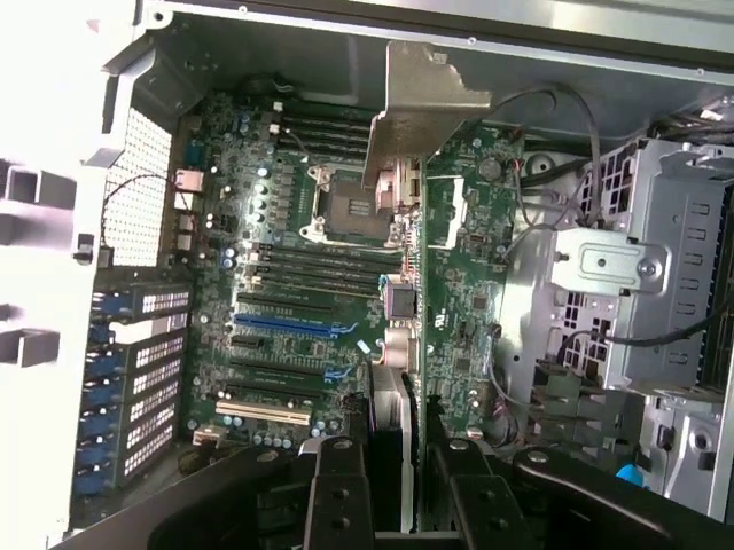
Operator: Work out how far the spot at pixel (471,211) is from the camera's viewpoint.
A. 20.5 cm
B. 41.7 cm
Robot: B. 41.7 cm
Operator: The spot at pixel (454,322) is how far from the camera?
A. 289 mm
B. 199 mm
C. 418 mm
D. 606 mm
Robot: C. 418 mm
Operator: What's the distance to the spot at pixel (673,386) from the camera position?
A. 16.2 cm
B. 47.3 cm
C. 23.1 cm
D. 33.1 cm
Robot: D. 33.1 cm
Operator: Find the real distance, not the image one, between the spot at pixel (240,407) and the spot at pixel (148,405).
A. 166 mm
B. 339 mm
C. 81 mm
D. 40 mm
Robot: C. 81 mm
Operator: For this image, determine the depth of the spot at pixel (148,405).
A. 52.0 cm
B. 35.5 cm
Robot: B. 35.5 cm
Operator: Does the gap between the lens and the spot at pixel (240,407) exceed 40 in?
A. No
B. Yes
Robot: A. No
